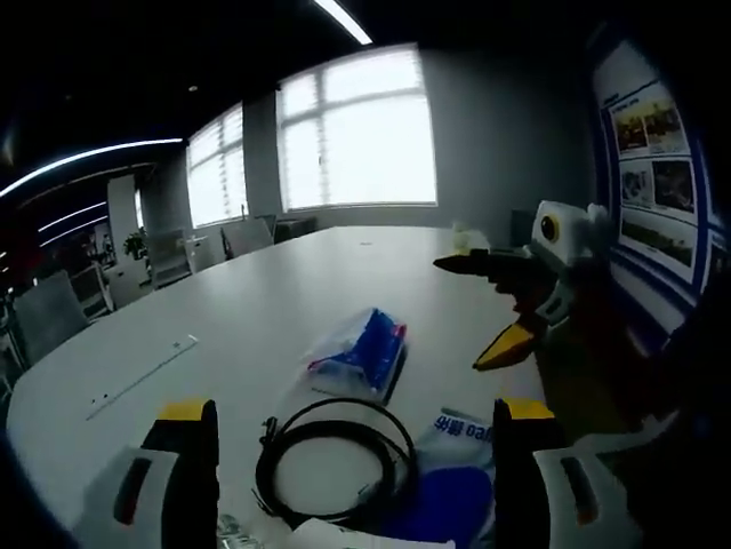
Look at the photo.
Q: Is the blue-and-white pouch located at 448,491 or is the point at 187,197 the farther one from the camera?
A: The point at 187,197
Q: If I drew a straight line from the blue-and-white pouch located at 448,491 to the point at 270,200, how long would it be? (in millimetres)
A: About 3303 mm
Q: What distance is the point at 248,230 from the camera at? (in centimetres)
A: About 176.0 cm
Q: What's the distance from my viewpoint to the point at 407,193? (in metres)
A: About 2.187 m
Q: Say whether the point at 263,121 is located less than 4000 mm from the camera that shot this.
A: Yes
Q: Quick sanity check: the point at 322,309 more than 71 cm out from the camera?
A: No
